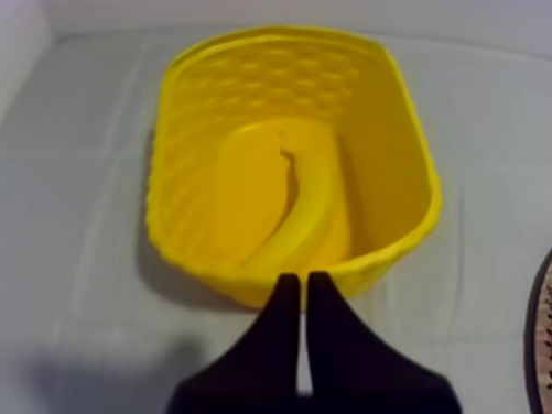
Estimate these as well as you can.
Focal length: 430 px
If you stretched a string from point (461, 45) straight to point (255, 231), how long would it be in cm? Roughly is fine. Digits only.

40

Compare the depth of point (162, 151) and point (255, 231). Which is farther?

point (255, 231)

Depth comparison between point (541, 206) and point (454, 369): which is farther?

point (541, 206)

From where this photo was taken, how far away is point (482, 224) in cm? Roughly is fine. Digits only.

38

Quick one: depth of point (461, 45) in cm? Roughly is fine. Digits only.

53

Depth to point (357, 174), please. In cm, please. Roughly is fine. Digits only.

40

